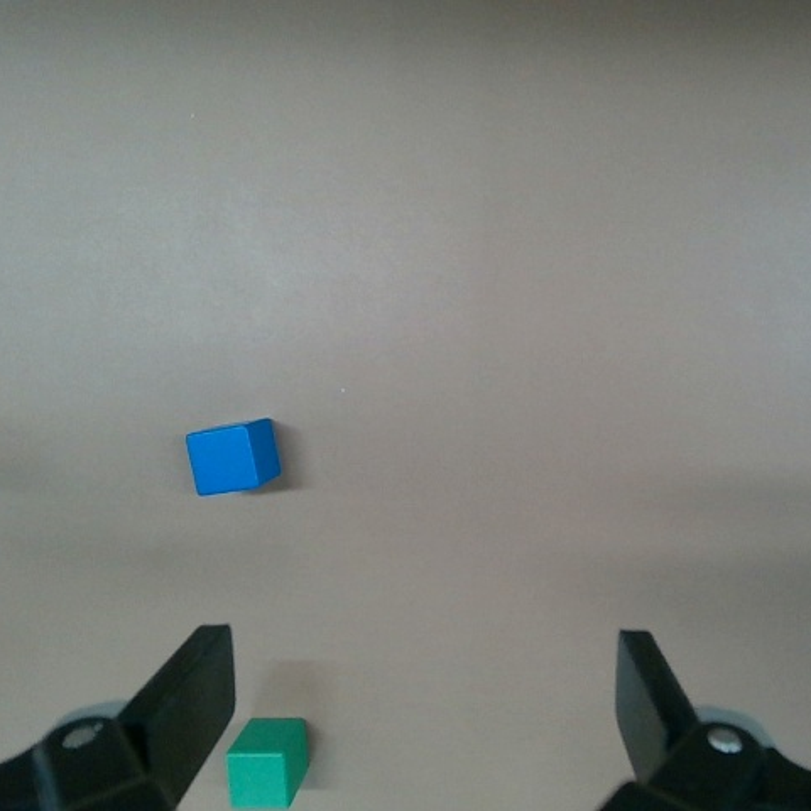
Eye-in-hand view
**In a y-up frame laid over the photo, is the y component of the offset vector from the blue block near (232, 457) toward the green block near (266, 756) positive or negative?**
negative

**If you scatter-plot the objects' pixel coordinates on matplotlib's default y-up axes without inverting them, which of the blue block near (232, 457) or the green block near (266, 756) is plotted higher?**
the green block

